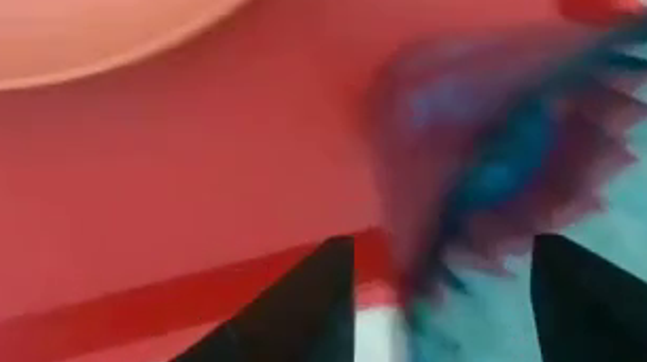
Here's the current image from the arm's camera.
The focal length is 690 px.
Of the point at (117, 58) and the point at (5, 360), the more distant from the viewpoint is the point at (5, 360).
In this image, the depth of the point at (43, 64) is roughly 8 inches.
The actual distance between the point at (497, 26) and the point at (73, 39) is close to 5 inches.
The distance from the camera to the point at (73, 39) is 8 inches.
